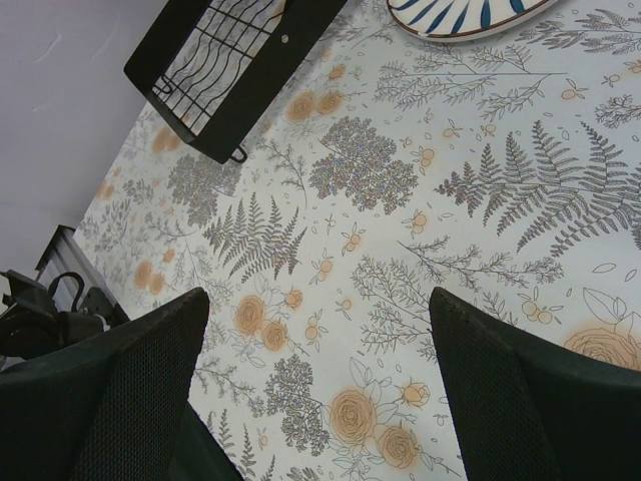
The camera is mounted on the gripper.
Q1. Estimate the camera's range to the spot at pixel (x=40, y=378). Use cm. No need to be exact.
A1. Somewhere near 6cm.

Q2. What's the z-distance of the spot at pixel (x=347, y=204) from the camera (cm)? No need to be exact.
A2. Looks like 37cm.

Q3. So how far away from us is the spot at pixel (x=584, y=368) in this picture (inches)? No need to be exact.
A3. It's 3in away.

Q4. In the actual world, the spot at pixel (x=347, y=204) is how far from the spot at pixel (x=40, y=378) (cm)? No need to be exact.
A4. Looks like 32cm.

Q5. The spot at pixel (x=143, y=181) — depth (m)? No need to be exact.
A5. Close to 0.60m.

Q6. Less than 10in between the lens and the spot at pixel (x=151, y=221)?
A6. No

